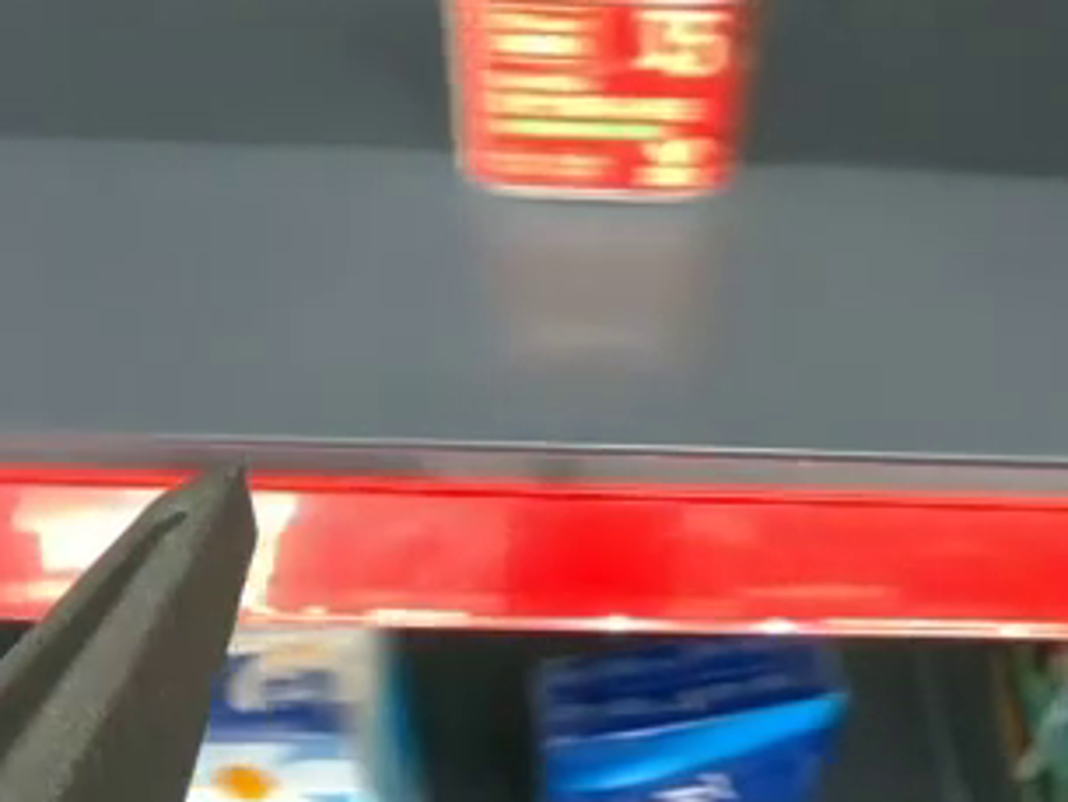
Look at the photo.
Prompt: To pick up the red label located at [597, 85], how wide is it across? (Unit: centimeters) Reply in plain English.
Response: Best guess: 5.2 cm.

Prompt: For the log: distance between the blue tissue pack located at [691, 723] and the red label located at [597, 85]? (Unit: centimeters) Reply in plain English.
Response: 29.2 cm or so.

Prompt: What's the real length of the red label located at [597, 85], longest dimension? (Unit: centimeters) Reply in plain English.
Response: close to 7.6 cm

Prompt: What's nearer the camera in this picture, the red label located at [597, 85] or the blue tissue pack located at [691, 723]? Reply in plain English.
Response: The red label is nearer the lens.

